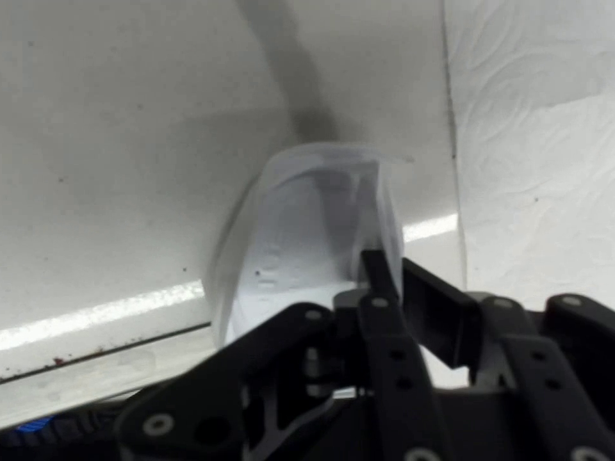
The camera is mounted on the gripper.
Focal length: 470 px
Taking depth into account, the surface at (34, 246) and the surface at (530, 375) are 13.5 cm apart.
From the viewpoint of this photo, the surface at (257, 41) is 13.9 cm away.
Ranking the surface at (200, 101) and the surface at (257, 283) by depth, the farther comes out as the surface at (257, 283).
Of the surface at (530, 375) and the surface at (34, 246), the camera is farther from the surface at (34, 246).
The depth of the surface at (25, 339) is 14.8 cm.
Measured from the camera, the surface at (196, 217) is 15.1 cm away.
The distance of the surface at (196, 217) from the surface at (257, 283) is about 3.7 cm.
